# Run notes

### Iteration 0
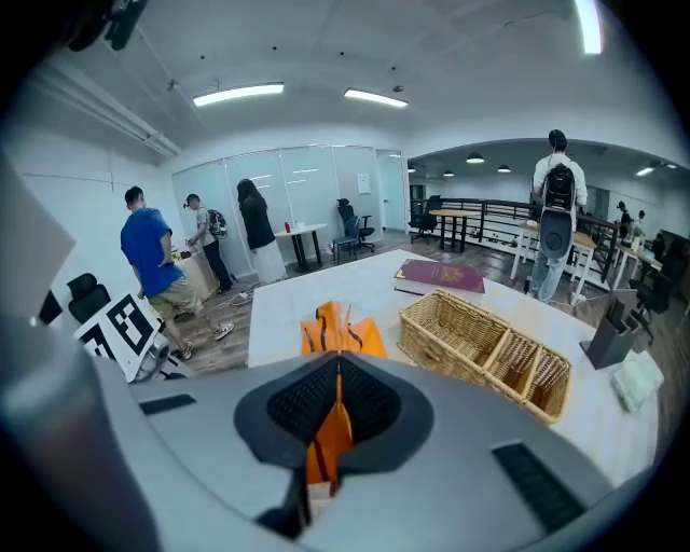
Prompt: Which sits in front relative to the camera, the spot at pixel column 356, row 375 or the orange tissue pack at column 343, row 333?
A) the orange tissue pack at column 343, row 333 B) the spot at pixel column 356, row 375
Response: B) the spot at pixel column 356, row 375


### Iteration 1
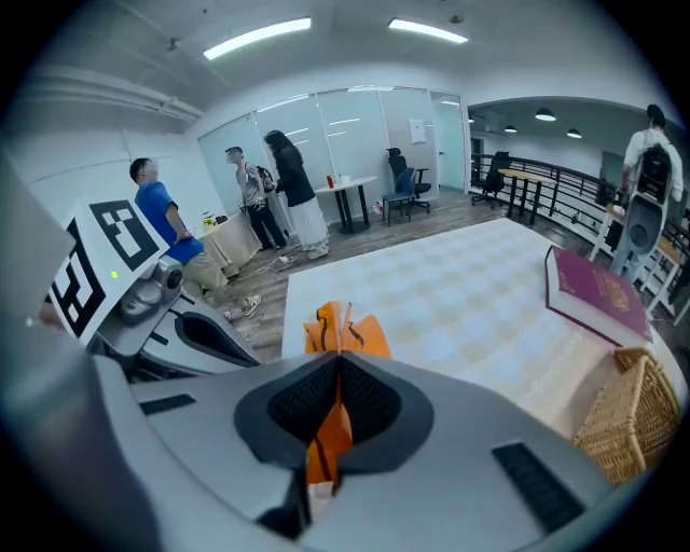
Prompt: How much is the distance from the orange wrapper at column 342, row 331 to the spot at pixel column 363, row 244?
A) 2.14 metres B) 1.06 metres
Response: A) 2.14 metres

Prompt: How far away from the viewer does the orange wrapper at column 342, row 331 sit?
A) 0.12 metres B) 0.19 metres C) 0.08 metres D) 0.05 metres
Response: A) 0.12 metres

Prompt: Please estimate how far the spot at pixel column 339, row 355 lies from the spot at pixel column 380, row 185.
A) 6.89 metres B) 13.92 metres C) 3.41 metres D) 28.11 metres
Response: C) 3.41 metres


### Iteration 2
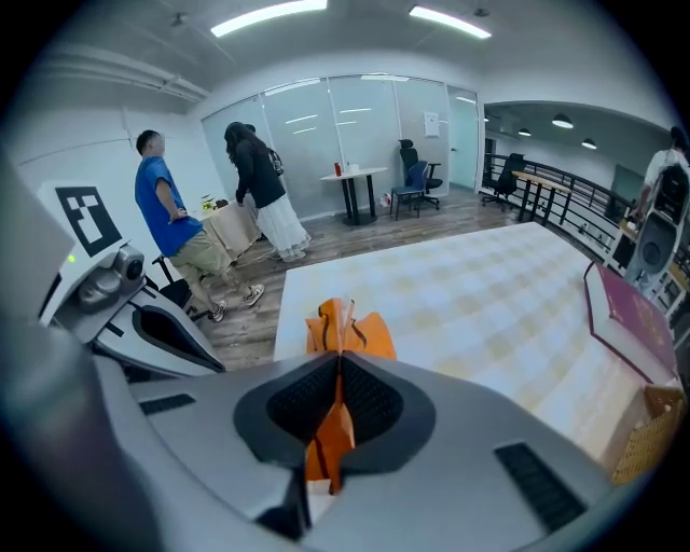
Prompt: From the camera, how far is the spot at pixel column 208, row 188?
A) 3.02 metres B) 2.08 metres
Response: B) 2.08 metres

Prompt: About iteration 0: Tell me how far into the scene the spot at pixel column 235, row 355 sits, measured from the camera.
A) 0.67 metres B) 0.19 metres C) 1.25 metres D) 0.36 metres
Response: C) 1.25 metres

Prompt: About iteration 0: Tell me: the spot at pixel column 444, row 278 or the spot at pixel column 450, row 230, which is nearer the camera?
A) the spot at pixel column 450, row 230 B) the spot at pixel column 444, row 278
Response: B) the spot at pixel column 444, row 278

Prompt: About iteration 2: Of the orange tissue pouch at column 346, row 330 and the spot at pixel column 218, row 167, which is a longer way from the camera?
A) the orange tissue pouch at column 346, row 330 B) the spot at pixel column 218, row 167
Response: B) the spot at pixel column 218, row 167

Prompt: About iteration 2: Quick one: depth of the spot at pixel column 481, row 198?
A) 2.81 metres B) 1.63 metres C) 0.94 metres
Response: A) 2.81 metres

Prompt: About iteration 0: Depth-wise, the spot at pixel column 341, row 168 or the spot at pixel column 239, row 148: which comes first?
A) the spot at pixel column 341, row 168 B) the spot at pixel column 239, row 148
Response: B) the spot at pixel column 239, row 148

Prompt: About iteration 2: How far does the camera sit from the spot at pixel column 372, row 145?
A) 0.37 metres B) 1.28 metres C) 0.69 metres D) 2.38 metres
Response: D) 2.38 metres

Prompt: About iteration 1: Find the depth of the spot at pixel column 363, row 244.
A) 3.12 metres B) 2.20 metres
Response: B) 2.20 metres

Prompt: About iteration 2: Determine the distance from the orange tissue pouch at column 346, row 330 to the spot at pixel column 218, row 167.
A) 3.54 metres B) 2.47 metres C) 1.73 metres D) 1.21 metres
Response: A) 3.54 metres

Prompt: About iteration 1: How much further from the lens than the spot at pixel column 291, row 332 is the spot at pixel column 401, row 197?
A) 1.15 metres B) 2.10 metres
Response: B) 2.10 metres

